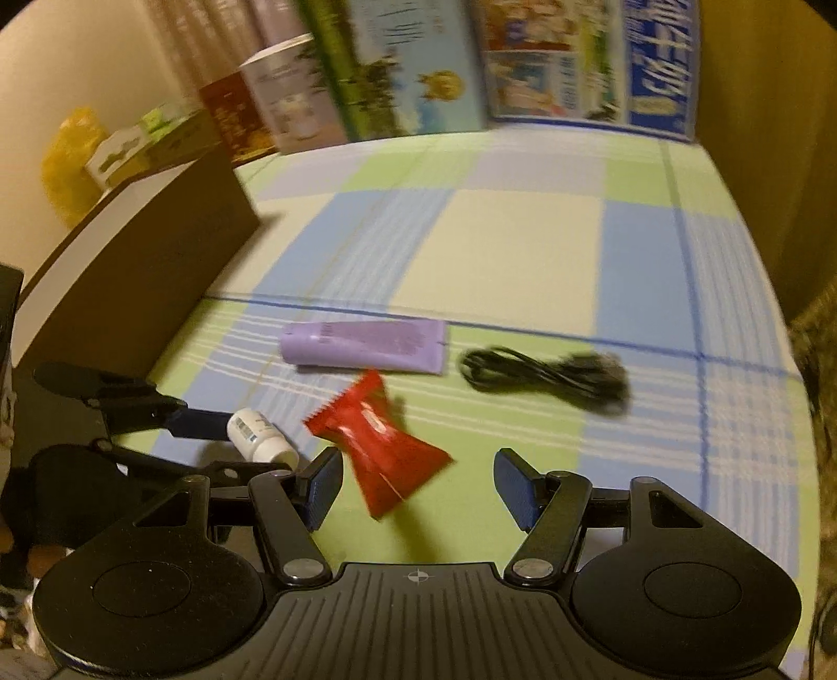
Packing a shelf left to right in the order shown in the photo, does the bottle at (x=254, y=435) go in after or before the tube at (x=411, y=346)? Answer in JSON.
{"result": "before"}
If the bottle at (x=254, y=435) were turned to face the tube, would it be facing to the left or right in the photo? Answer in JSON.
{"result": "right"}
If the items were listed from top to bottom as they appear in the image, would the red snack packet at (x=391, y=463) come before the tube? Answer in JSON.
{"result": "no"}
